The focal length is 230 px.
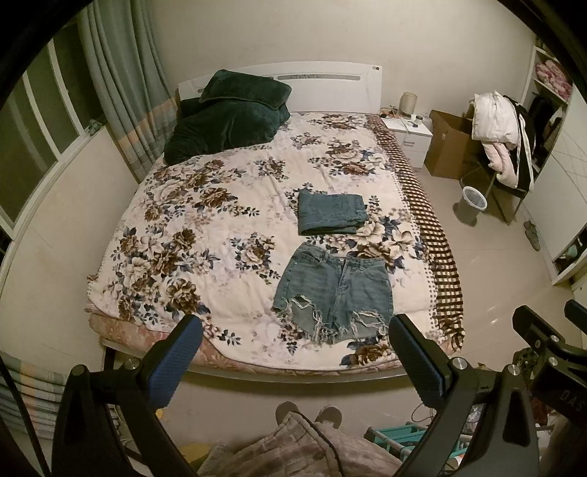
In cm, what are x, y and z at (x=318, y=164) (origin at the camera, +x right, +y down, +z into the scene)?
(13.4, -48.1, 121.6)

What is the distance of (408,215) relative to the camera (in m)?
0.962

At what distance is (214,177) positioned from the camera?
1210 mm

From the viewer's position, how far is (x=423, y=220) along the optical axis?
94.5 cm

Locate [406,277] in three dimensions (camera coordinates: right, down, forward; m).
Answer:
(0.434, 0.115, 0.800)

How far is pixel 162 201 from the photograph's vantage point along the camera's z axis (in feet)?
3.704

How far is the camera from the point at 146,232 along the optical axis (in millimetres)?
1005

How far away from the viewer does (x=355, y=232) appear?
922 mm

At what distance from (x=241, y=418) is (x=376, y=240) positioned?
1.116 meters

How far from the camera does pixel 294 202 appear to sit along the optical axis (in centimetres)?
104.9

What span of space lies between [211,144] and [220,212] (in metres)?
0.656

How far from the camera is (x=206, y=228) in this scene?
3.265ft

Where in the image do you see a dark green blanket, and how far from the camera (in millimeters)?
(228, 114), 1302 millimeters

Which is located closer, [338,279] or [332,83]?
[338,279]

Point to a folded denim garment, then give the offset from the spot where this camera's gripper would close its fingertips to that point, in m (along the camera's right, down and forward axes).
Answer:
[330,214], offset (0.149, -0.180, 0.800)

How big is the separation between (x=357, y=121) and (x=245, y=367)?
1.817 meters

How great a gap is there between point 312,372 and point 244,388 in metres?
0.560

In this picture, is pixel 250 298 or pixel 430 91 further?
pixel 430 91

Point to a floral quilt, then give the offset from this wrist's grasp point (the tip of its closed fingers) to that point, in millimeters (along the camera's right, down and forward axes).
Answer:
(206, 228), offset (-420, -131, 865)

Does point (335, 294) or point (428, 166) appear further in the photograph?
point (428, 166)
